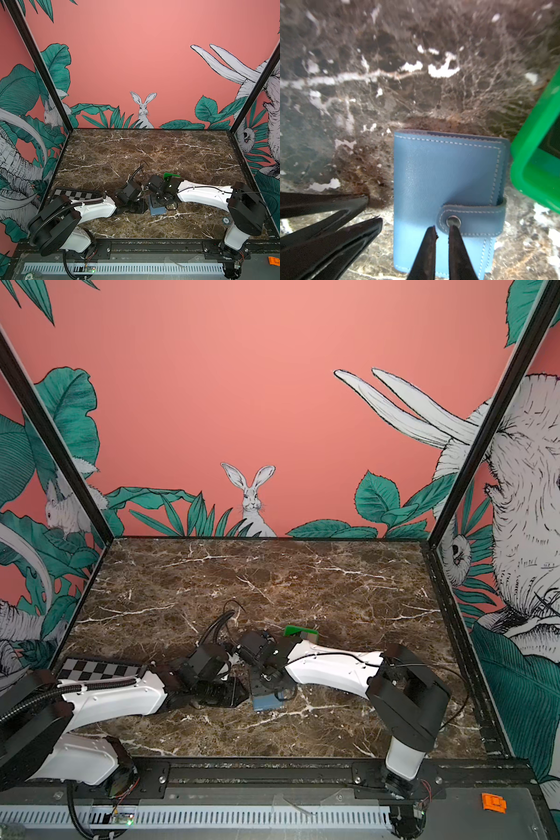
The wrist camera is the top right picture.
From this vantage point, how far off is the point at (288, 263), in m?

approx. 0.08 metres

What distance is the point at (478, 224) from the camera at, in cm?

approx. 10 centimetres

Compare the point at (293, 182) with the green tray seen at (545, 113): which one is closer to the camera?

the green tray seen at (545, 113)

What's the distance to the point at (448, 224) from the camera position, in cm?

approx. 10 centimetres

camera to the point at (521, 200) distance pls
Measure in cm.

approx. 11 centimetres

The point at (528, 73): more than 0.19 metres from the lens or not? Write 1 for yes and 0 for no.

0

